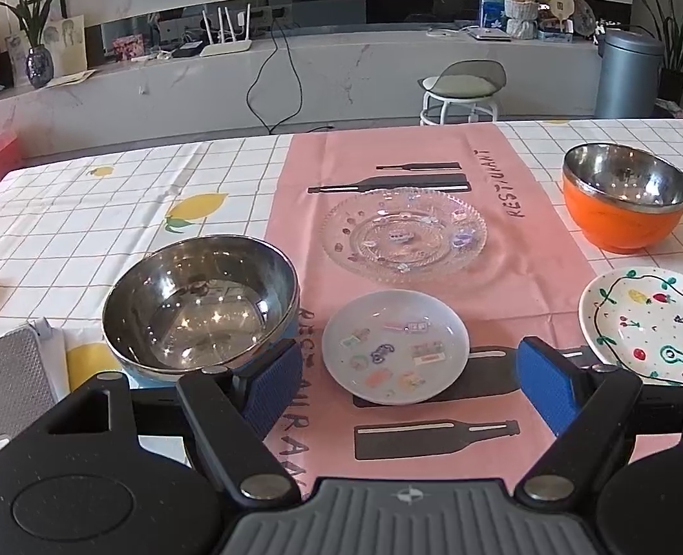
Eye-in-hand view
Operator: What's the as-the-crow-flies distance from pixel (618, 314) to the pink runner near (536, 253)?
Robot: Around 10.3 cm
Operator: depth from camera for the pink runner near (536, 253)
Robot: Around 40.6 cm
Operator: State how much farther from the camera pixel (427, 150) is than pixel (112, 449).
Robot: Around 52.4 cm
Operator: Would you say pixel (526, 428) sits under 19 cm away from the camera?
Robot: Nope
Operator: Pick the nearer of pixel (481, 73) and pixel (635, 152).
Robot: Pixel (635, 152)
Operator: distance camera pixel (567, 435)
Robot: Around 7.2 cm
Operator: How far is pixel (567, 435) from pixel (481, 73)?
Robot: Around 153.9 cm
